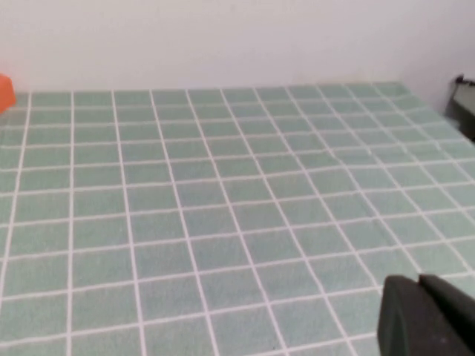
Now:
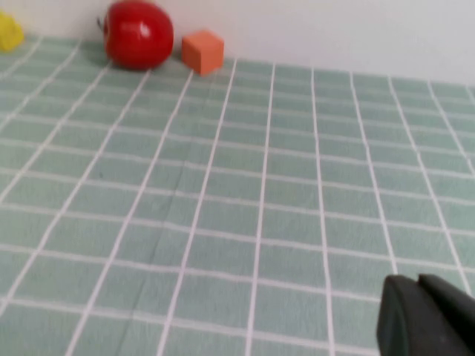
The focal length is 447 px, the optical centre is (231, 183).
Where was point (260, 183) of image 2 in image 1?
[68, 229]
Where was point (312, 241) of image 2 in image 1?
[123, 277]
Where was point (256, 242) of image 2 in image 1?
[68, 294]
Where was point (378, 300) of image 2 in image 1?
[185, 317]
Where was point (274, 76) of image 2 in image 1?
[73, 106]
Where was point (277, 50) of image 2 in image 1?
[73, 79]
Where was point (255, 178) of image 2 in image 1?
[62, 224]
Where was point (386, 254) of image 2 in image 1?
[191, 270]
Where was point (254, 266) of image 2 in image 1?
[67, 320]
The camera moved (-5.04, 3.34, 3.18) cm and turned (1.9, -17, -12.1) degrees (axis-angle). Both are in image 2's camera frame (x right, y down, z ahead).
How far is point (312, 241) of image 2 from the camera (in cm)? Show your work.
Match in image 1: (123, 277)
Lens distortion: small
Corrected for the turn = (123, 277) rotated by (-1.9, 17, 12.1) degrees = (238, 279)
Parallax in x = 238 − 312 = -74 px
Pixels from centre = 238 − 231 = 7 px
Depth = (focal length × move right − pixels from centre × move ahead) / parallax = (447 × (-5.04) − 7 × 3.18) / (-74) = (-2252.88 − 22.26) / (-74) = -2275.14 / (-74) = 30.7 cm
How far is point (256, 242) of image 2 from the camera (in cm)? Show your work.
Match in image 1: (68, 294)
Lens distortion: small
Corrected for the turn = (68, 294) rotated by (-1.9, 17, 12.1) degrees = (186, 281)
Parallax in x = 186 − 256 = -70 px
Pixels from centre = 186 − 231 = -45 px
Depth = (focal length × move right − pixels from centre × move ahead) / parallax = (447 × (-5.04) − (-45) × 3.18) / (-70) = (-2252.88 − (-143.1)) / (-70) = -2109.78 / (-70) = 30.1 cm
